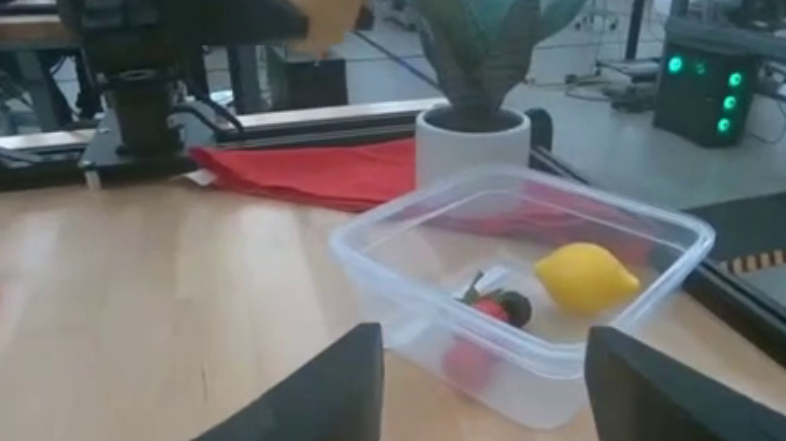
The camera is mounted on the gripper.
### How far should you strafe to line up with the lemon, in metres? Roughly is fine.
Right 0.09 m

### how far till the fingertips are even with the lemon
Measure in metres. Roughly is fine.
Approximately 0.24 m

